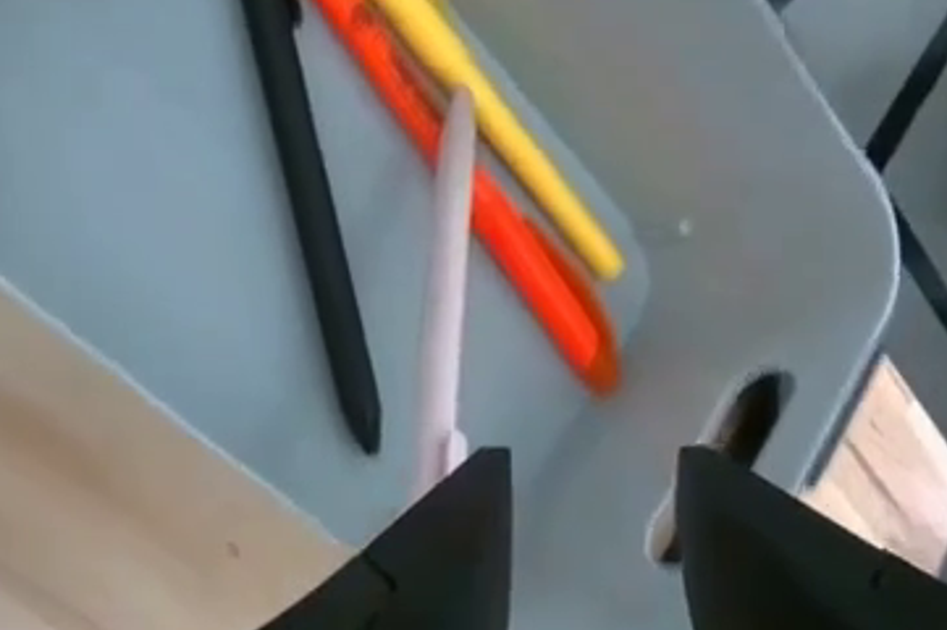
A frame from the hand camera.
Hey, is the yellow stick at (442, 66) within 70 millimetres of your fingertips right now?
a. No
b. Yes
a. No
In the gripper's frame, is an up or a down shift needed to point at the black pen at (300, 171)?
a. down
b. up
b. up
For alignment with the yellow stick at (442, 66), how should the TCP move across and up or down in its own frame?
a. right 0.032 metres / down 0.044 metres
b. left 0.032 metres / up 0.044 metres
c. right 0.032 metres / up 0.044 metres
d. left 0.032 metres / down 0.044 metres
b. left 0.032 metres / up 0.044 metres
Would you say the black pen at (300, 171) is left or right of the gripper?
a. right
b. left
b. left
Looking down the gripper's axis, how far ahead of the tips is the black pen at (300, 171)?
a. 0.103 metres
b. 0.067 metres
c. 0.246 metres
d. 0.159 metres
a. 0.103 metres
